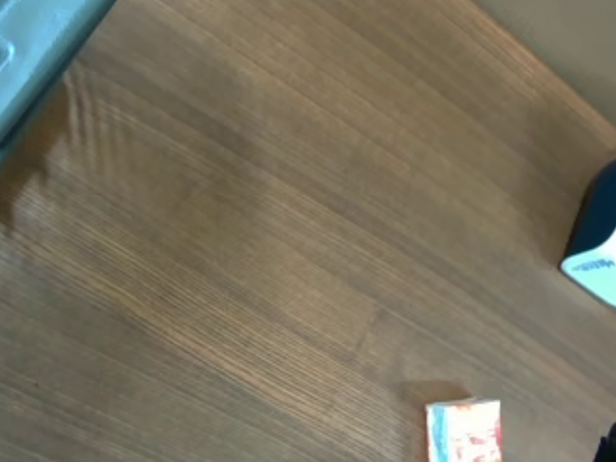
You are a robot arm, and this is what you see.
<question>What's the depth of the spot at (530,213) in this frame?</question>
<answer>53.6 centimetres.</answer>
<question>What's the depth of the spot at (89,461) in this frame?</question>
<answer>36.9 centimetres.</answer>
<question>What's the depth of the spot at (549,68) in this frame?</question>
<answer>57.1 centimetres.</answer>
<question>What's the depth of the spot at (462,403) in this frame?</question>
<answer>45.6 centimetres.</answer>
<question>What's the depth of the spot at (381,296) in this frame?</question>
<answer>46.5 centimetres.</answer>
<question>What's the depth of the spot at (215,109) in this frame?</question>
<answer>43.5 centimetres.</answer>
